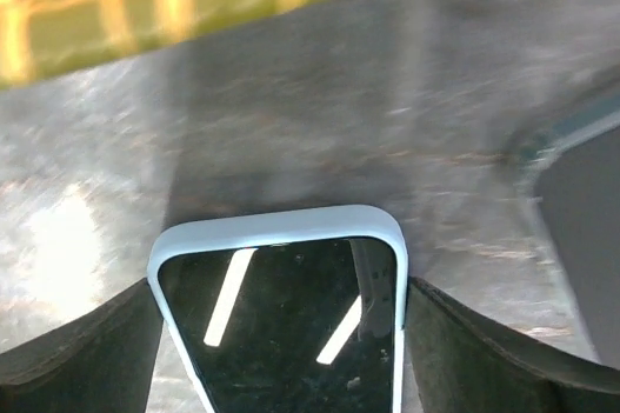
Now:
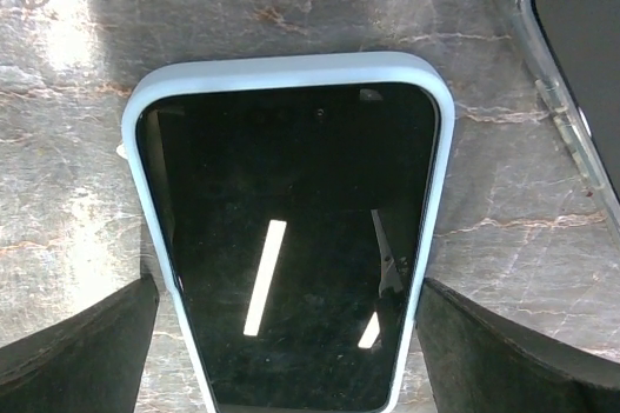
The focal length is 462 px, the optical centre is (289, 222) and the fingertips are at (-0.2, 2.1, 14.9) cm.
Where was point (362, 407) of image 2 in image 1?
out of view
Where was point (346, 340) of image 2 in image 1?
[344, 410]
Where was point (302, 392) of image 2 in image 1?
out of view
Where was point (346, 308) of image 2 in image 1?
[340, 387]
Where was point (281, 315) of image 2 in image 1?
[286, 393]
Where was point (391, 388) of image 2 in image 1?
out of view
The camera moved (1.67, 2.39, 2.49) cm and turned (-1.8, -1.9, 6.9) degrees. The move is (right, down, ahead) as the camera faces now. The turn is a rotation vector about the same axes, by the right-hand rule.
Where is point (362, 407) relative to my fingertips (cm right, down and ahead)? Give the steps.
Same point in image 1: out of view, so can't triangulate
Depth: about 18.4 cm
Right of the camera = (x - centre x) * depth / focal length = (362 - 289) * 18.4 / 462 = 2.9 cm
Down from the camera = (y - centre y) * depth / focal length = (407 - 222) * 18.4 / 462 = 7.4 cm
From the fingertips = (right, down, depth) - fingertips = (2.9, 7.4, 18.4) - (-0.2, 2.1, 14.9) = (3.1, 5.3, 3.5) cm
Is that point where the fingertips would close? no
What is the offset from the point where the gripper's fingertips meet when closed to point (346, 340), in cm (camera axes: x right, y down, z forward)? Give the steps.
Same point in image 1: (344, 410)
Lens distortion: small
With the camera's turn undone = (344, 410) rotated by (1.8, 1.9, -6.9) degrees = (380, 385)
Disparity in y = 385 - 340 = 45 px
Pixels from centre = 385 - 222 = 163 px
Depth = (focal length * move down - pixels from centre * move ahead) / disparity = (462 * 2.39 - 163 * 2.49) / 45 = (1104.18 - 405.87) / 45 = 698.31 / 45 = 15.5 cm
Right of the camera = (x - centre x) * depth / focal length = (346 - 289) * 15.5 / 462 = 1.9 cm
Down from the camera = (y - centre y) * depth / focal length = (340 - 222) * 15.5 / 462 = 4.0 cm
From the fingertips = (right, down, depth) - fingertips = (1.9, 4.0, 15.5) - (-0.2, 2.1, 14.9) = (2.1, 1.9, 0.6) cm
Is that point where the fingertips would close? maybe
